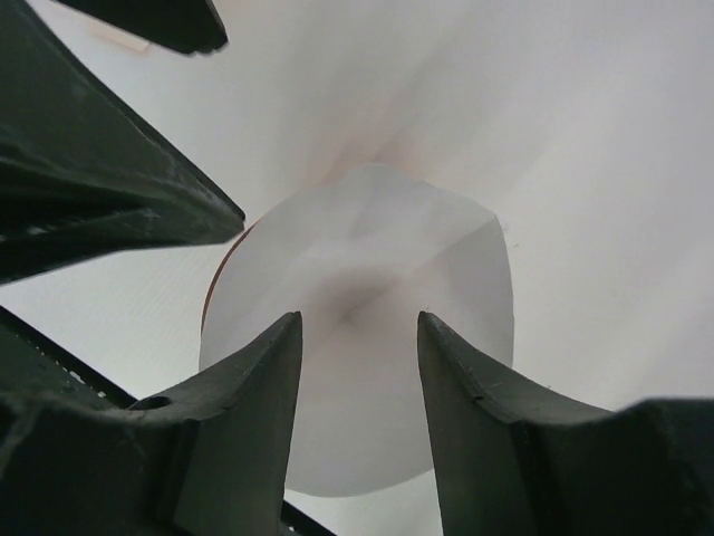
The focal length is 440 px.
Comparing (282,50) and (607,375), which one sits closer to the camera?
(282,50)

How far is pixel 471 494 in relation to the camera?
77mm

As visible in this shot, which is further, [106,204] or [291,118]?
[291,118]

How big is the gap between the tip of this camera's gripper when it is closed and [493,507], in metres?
0.086

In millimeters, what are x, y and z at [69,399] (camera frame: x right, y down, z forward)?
(-251, 110, 371)

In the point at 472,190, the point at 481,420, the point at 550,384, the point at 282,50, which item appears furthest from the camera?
the point at 550,384

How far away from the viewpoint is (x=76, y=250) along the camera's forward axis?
0.083 meters

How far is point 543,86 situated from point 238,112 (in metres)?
0.249

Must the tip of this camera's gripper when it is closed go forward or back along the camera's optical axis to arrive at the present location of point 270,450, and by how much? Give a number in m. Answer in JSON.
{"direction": "back", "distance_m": 0.052}

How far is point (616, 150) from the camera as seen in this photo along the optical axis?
0.369 meters

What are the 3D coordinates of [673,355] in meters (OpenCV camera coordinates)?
(0.293, 0.080, 0.406)

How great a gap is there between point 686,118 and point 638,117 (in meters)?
0.043

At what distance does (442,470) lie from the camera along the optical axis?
104mm

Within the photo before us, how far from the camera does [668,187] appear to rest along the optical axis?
37.8 cm

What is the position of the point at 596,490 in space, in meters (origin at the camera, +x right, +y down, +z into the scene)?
(0.023, 0.022, 0.042)

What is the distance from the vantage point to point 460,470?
8.5 cm

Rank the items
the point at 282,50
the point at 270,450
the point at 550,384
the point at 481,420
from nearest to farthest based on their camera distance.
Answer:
1. the point at 481,420
2. the point at 270,450
3. the point at 282,50
4. the point at 550,384

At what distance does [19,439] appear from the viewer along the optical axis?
3.2cm

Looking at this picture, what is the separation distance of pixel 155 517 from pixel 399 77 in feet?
1.153

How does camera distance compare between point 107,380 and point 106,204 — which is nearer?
point 106,204

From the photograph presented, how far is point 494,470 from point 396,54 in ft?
1.130

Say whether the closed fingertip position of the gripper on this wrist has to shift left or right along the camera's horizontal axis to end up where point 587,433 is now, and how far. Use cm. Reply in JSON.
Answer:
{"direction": "right", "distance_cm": 2.3}

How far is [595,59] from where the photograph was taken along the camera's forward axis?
1.163 feet

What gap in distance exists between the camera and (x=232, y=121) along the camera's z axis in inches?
13.53

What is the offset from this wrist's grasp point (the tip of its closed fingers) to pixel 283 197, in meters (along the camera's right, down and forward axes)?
(-0.063, -0.077, 0.207)

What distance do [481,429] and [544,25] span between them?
378mm

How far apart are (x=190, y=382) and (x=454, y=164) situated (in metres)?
0.315
